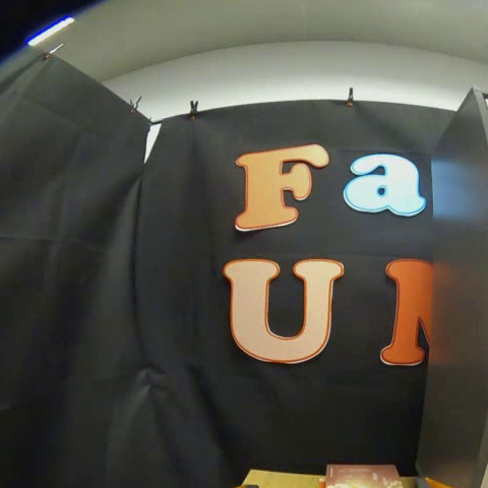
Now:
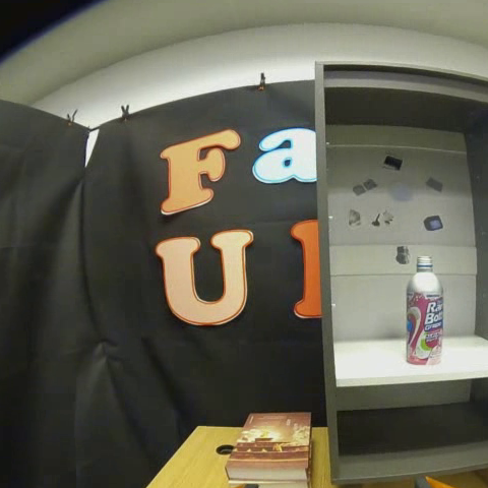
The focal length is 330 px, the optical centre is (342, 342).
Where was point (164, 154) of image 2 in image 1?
[240, 161]
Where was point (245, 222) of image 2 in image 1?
[333, 251]
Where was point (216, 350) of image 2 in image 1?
[282, 390]
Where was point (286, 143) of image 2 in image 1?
[380, 169]
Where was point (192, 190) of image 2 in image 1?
[273, 207]
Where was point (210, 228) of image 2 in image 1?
[292, 253]
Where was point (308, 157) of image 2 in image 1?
[406, 187]
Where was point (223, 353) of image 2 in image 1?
[291, 394]
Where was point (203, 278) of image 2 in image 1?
[279, 308]
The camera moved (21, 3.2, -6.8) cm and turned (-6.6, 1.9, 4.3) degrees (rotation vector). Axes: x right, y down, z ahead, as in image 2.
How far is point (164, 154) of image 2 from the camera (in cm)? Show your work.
Same point in image 1: (240, 161)
Lens distortion: too large to triangulate
Depth ≈ 79.7 cm
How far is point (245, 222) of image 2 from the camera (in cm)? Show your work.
Same point in image 1: (333, 251)
Lens distortion: too large to triangulate
Depth ≈ 87.7 cm
